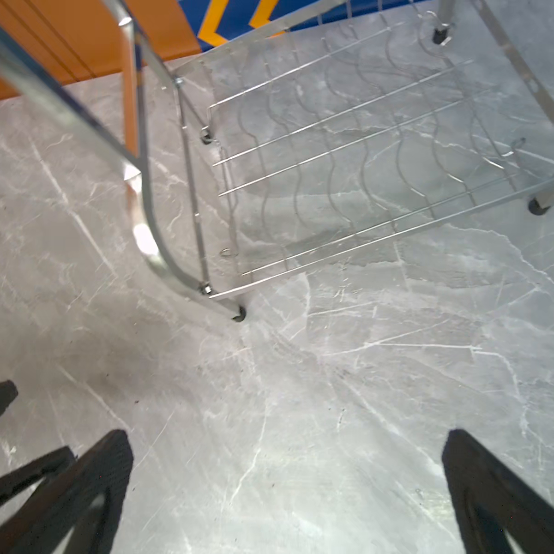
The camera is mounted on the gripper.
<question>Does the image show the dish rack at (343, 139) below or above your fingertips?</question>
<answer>Above.</answer>
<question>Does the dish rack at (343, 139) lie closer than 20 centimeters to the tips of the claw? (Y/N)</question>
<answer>N.</answer>
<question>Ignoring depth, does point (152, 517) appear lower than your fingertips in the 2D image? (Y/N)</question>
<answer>Y.</answer>
